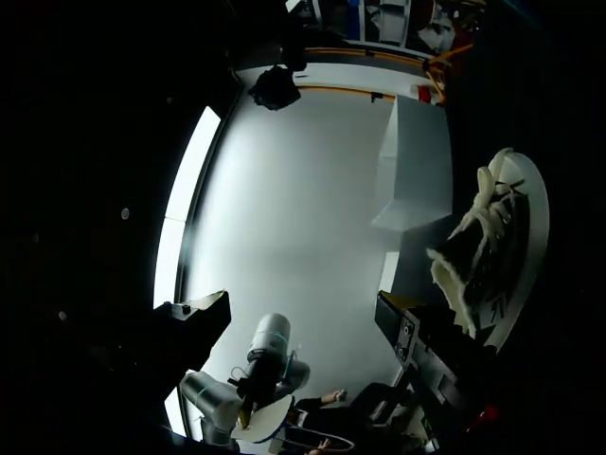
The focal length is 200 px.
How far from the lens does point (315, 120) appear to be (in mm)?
1741

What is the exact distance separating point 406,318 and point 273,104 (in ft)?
5.340

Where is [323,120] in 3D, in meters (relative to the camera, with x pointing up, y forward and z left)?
(0.992, 1.722, -0.179)

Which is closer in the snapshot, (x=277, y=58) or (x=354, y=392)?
(x=354, y=392)

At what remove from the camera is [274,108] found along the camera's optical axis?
4.590 ft

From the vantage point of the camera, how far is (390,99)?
1141 mm

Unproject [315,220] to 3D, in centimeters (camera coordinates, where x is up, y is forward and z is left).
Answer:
(4.0, 165.5, -9.2)

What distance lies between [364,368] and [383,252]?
1109 millimetres

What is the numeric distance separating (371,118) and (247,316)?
2.163m

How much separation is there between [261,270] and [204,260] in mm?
626

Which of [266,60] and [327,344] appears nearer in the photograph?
[327,344]

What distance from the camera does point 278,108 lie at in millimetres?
1379

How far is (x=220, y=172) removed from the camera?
6.231 ft

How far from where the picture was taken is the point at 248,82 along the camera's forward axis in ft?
6.795

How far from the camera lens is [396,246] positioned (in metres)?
1.523

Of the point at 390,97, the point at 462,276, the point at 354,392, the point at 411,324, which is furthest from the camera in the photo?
the point at 354,392

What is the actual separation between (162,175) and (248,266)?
4.603 ft

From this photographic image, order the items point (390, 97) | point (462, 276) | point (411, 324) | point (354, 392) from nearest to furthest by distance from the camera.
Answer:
point (411, 324) < point (462, 276) < point (390, 97) < point (354, 392)

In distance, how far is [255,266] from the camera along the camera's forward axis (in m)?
1.692

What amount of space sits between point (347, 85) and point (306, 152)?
1036 millimetres

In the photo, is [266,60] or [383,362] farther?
[266,60]

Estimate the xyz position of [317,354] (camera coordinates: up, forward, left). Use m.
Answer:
(-1.161, 1.524, -0.118)

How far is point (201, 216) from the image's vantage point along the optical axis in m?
1.866
